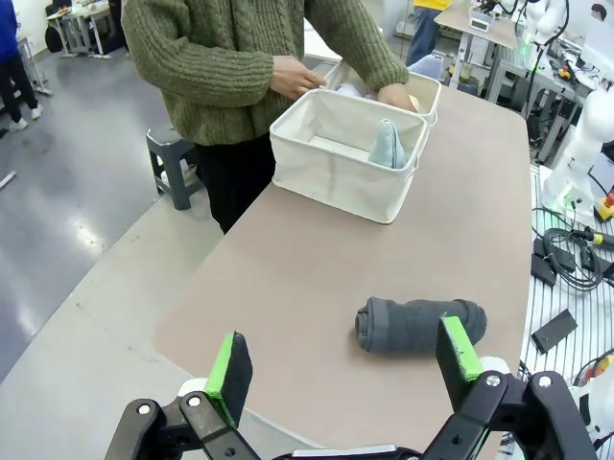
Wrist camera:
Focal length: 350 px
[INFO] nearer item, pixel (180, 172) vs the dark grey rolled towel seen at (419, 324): the dark grey rolled towel seen at (419, 324)
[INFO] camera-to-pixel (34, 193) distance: 6.5 feet
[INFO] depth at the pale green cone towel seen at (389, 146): 1.9 feet
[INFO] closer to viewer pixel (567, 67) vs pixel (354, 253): pixel (354, 253)
